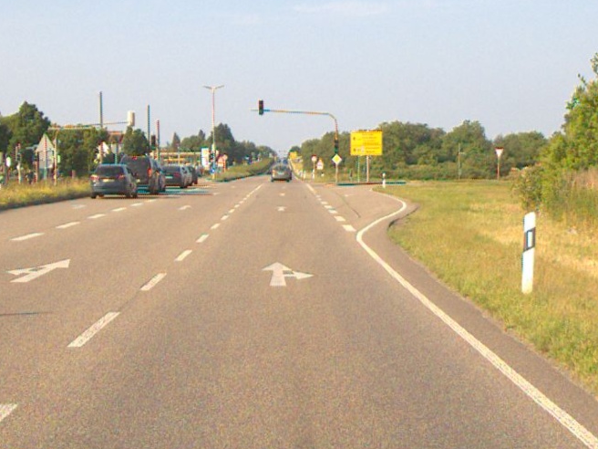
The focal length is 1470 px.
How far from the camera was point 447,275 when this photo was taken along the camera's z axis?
20323mm

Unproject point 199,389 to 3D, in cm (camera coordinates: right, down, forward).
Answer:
(-68, 107, 1009)

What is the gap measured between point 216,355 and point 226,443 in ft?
11.9

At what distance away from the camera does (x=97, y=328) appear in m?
13.7

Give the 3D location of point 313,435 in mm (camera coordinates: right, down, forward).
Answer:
(78, 1147, 8451)

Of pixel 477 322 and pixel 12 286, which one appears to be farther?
pixel 12 286

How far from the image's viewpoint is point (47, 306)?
15755mm

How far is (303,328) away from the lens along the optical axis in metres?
13.8

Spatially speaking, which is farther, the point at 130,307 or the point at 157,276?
the point at 157,276

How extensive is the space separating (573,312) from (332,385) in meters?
4.51

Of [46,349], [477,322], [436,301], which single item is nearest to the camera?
[46,349]

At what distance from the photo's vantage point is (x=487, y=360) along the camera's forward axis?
11786mm

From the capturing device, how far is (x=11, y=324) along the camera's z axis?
14.0 m

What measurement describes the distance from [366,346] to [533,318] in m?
2.20

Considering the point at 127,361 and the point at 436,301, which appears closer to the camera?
the point at 127,361

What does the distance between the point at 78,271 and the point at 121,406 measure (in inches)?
462

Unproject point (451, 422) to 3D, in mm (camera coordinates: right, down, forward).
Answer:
(903, 1117, 8798)

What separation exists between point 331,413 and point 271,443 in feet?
2.93

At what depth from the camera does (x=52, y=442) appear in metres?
8.08

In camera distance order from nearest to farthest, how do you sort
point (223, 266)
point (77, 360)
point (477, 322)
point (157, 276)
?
point (77, 360)
point (477, 322)
point (157, 276)
point (223, 266)

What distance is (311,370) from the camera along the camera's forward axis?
11085 mm

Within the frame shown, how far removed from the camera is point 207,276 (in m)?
20.5

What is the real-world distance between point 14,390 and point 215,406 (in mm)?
1464
